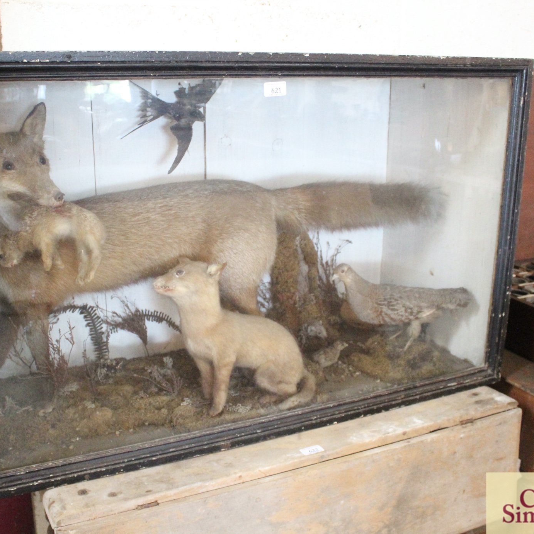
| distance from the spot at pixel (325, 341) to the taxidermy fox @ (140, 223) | 50 centimetres |
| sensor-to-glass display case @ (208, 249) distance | 147 centimetres |
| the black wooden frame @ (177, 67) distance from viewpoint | 126 centimetres |
